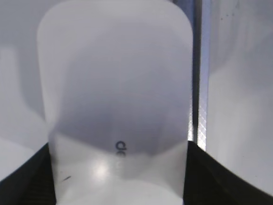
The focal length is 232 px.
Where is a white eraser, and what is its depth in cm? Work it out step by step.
Location: (116, 95)
Edges: (45, 114), (189, 114)
Span in pixels = 189 - 45 = 144 px
True span: about 6.0 cm
Depth = focal length * true span / span in pixels = 232 * 6.0 / 144 = 9.7 cm
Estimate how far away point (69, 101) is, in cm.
9.4
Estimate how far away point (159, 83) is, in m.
0.094
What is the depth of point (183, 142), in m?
0.104
